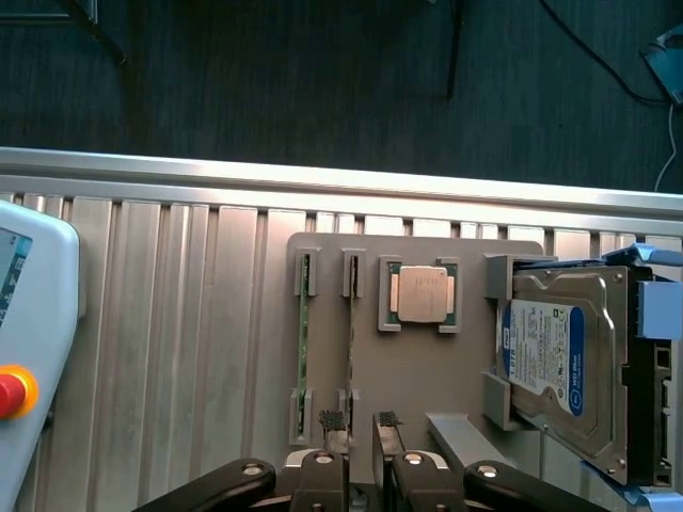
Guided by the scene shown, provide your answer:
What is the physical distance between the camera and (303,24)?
1234 mm

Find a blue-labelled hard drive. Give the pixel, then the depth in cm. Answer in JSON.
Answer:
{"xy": [556, 363], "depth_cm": 24.5}

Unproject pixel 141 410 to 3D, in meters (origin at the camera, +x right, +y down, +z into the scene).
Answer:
(-0.160, 0.120, 0.334)

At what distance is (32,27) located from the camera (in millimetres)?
1196

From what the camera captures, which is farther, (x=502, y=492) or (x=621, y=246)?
(x=621, y=246)

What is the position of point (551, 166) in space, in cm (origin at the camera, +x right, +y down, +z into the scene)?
(62.8, -28.1, 124.4)

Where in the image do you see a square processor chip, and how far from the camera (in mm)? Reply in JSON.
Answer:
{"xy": [419, 293], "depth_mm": 324}

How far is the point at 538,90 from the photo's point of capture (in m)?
1.26

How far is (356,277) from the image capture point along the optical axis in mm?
315

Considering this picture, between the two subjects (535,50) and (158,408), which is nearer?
(158,408)

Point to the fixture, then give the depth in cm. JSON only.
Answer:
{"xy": [426, 374], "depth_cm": 33.5}

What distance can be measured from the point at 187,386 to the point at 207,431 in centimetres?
3.9

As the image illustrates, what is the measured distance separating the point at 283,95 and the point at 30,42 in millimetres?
738

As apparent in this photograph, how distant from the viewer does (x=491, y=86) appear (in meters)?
1.25

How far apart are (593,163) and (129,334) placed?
53.33 inches

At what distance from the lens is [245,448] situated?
13.14 inches

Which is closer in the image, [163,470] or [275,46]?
[163,470]

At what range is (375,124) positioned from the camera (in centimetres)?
122.2

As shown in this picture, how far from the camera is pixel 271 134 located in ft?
3.95

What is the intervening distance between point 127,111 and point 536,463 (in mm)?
1288

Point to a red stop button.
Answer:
(10, 392)
